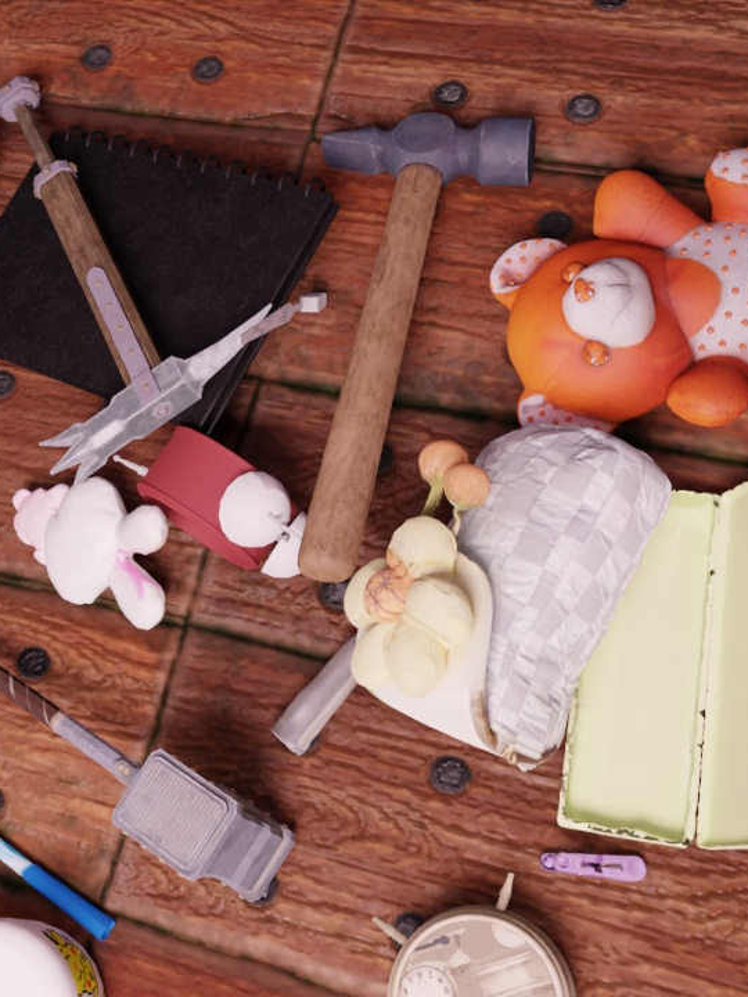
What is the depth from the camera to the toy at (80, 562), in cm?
73.9
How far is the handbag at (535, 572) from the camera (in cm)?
63.7
